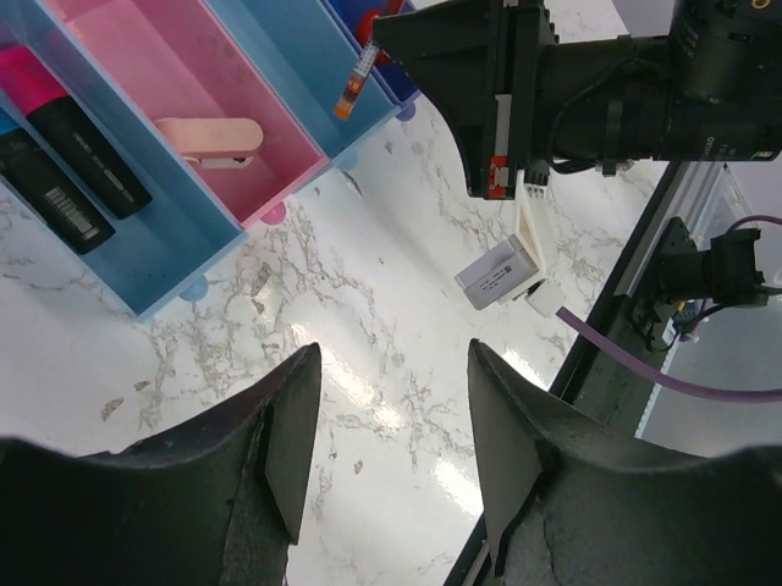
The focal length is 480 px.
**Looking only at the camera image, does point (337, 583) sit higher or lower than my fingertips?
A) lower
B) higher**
A

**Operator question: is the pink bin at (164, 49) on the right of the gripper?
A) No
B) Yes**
A

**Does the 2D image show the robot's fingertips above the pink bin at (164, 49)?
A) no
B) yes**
A

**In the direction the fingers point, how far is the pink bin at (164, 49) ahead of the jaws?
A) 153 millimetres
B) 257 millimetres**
B

